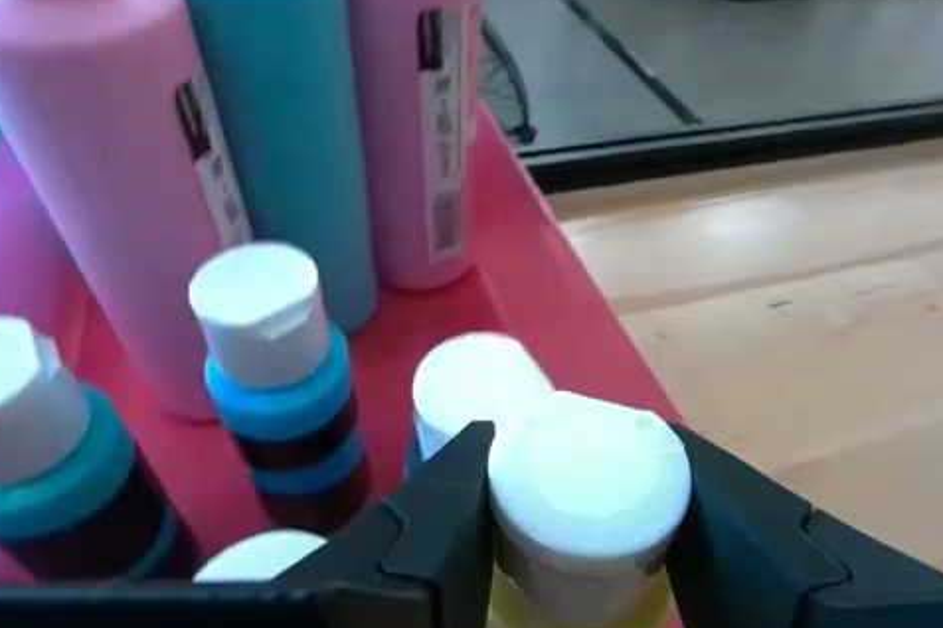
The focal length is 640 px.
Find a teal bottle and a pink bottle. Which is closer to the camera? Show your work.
Teal bottle: pixel (273, 30), depth ≈ 17.0 cm
Pink bottle: pixel (80, 54), depth ≈ 13.8 cm
Comparison: 13.8 < 17.0
Closer to the camera: pink bottle
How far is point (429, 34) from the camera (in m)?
0.202
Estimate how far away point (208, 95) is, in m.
0.167
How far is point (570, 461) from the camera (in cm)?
8.6
